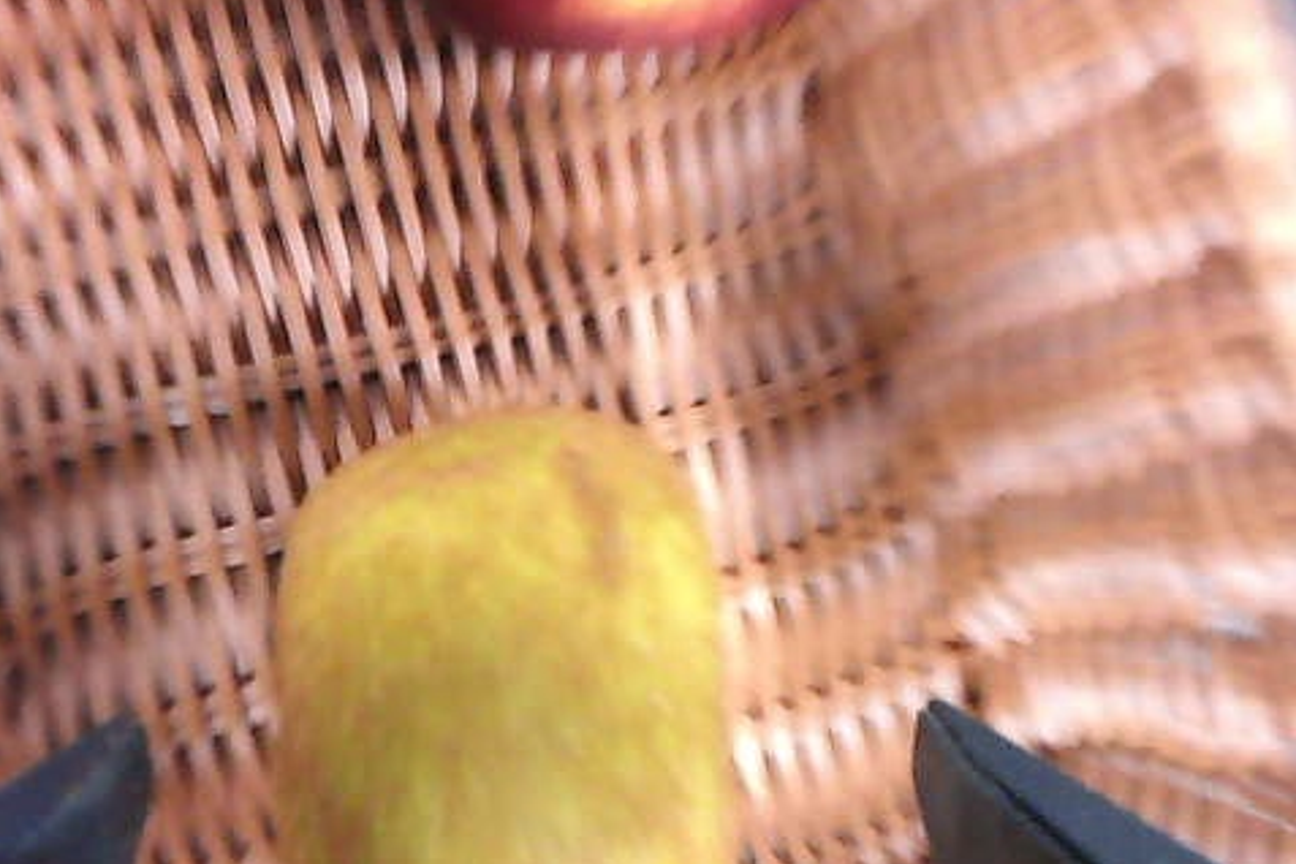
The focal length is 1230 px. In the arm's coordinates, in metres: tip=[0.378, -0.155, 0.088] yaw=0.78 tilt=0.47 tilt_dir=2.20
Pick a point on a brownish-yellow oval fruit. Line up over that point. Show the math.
Brownish-yellow oval fruit: at (504, 721)
Going straight down, the gripper lands at: (544, 739)
Error right in the picture ≈ -0.004 m
Error up in the picture ≈ 0.002 m
Picture right, in the arm's axes = (cos(yaw), sin(yaw)) = (cos(0.78), sin(0.78)) = (0.711, 0.703)
Picture up, in the arm's axes = (-sin(yaw), cos(yaw)) = (-0.703, 0.711)
Move = error right · picture right + error up · picture up = -0.004 · (0.711, 0.703) + 0.002 · (-0.703, 0.711) = (-0.004, -0.001) m
New position = tip + move = (0.378, -0.155) + (-0.004, -0.001) = (0.374, -0.156) m
Length of the move = √((-0.004)² + (-0.001)²) = 0.004 m
Lined up before the move (within 0.02 m)? 0.004 < 0.02, so yes
